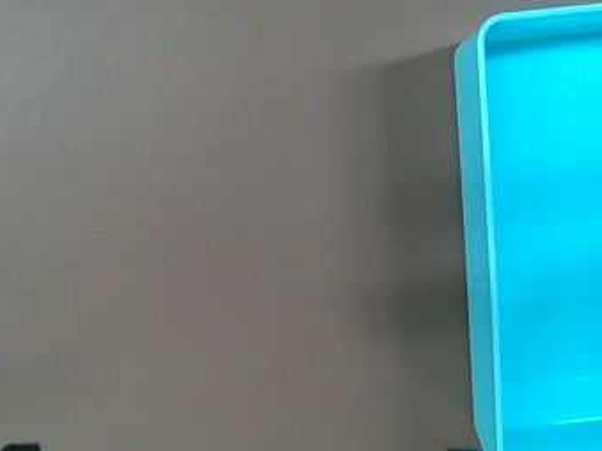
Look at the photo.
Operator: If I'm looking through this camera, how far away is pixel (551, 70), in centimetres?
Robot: ~48.5 cm.
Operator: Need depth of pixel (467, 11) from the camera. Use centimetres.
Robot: ~47.8 cm.
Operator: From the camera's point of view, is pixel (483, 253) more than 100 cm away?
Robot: No.
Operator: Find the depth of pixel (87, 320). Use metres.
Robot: ~0.517 m.
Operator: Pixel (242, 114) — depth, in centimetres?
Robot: ~49.0 cm.
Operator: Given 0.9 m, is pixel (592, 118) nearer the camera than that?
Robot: Yes.
